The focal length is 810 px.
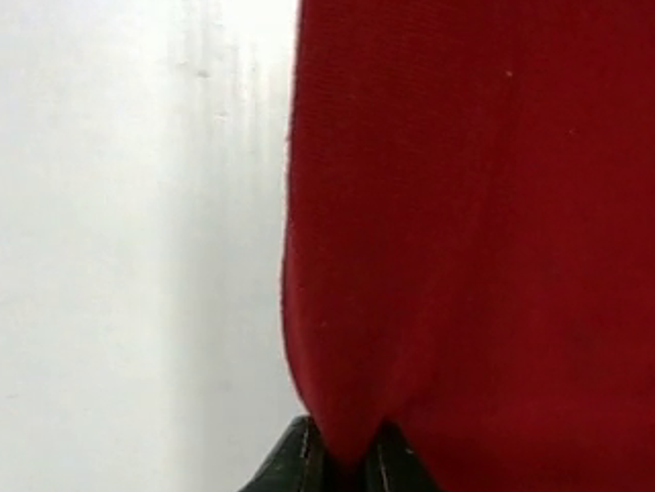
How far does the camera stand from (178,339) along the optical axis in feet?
0.859

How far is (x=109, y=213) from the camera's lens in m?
0.258

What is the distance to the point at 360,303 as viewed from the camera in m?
0.138

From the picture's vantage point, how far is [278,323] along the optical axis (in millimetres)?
255

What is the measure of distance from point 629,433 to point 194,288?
137 millimetres

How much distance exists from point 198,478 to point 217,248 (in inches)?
3.19

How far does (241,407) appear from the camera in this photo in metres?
0.263

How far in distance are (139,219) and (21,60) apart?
60mm

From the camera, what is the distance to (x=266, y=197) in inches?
9.78

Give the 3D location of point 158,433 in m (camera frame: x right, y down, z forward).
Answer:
(-0.057, 0.064, 0.270)

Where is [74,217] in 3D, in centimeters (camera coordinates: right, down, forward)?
(-8.1, -0.9, 26.0)

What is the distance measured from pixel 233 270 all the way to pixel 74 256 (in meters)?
0.053

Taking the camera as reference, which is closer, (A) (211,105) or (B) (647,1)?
(B) (647,1)

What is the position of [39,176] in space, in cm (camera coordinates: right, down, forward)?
(-9.1, -2.2, 26.0)

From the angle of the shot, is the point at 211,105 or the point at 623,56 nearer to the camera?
the point at 623,56

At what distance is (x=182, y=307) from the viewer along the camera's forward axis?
26.0 cm

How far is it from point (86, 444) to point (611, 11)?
0.211 metres

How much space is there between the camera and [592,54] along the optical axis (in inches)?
7.48

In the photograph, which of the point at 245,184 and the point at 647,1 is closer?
the point at 647,1

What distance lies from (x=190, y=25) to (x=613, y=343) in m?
0.150

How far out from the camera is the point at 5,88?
256mm
